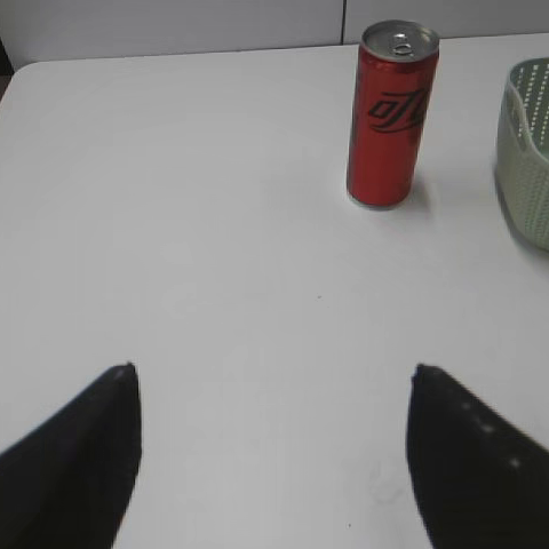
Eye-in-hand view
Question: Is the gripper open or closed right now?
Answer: The gripper is open, with its two fingers wide apart.

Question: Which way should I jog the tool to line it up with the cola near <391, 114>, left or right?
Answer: Right

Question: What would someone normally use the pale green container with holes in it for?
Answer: It is normally used for holding or storing small items.

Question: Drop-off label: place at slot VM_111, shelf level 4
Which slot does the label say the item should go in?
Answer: The item should go in slot VM_111.

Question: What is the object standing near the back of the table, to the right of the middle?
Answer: A red drink can

